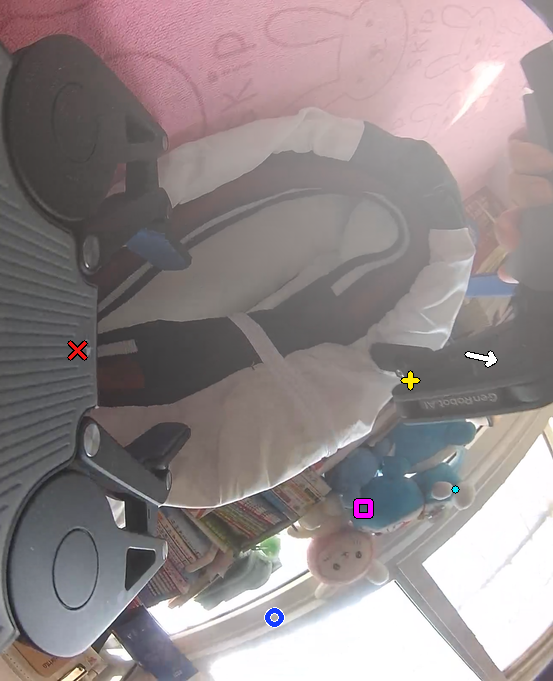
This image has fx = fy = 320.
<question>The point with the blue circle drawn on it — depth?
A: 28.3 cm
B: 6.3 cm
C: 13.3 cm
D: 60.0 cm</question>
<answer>D</answer>
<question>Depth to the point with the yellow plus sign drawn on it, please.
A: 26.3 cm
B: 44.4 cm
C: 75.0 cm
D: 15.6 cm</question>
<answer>D</answer>
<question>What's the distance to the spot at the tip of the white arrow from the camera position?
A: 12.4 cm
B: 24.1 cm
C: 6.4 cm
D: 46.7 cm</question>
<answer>A</answer>
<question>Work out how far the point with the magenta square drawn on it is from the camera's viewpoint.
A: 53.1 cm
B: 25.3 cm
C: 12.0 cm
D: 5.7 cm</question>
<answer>A</answer>
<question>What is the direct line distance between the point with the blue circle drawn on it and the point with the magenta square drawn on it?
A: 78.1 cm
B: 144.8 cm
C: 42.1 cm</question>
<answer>C</answer>
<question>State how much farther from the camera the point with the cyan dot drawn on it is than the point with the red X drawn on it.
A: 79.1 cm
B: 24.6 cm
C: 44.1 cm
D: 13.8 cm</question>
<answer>C</answer>
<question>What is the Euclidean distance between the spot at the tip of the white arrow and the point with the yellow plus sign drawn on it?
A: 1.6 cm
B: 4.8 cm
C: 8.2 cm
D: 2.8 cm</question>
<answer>B</answer>
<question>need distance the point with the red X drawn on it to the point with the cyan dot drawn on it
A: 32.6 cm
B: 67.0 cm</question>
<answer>B</answer>
